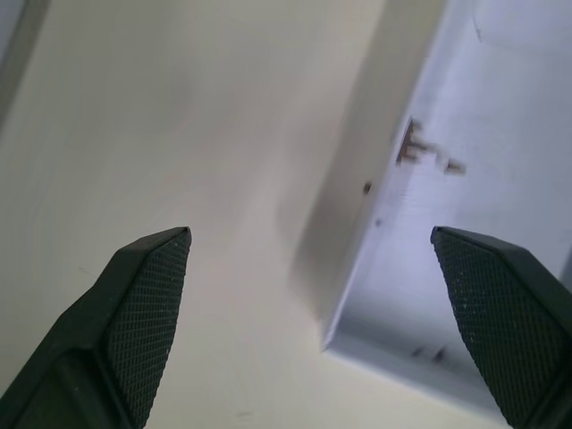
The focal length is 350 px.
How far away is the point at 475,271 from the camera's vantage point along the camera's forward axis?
82mm

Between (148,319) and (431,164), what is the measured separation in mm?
146

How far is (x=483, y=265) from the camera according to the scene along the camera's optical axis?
0.08 meters

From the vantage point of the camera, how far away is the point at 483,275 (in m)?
0.08

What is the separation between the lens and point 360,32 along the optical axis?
0.581 ft

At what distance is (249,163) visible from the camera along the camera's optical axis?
0.578 ft

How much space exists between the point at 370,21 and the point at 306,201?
0.10 m

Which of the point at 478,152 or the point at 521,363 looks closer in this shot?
the point at 521,363

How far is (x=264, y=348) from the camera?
6.42 inches

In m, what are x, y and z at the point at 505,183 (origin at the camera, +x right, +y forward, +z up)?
(0.110, 0.172, 0.015)

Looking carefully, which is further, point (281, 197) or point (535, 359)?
point (281, 197)

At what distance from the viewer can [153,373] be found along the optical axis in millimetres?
74

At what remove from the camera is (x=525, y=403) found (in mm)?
66

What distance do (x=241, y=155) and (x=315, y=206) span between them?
0.04m

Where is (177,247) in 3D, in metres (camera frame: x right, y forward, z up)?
(-0.028, 0.095, -0.009)

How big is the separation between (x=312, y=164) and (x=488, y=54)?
10.3 centimetres

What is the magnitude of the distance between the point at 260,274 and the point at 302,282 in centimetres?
2.0

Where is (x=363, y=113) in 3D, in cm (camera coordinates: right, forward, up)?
(4.1, 17.5, 5.0)

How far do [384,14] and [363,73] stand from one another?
1.24 inches

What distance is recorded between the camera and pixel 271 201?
17.5 cm

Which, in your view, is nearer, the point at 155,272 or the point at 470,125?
the point at 155,272
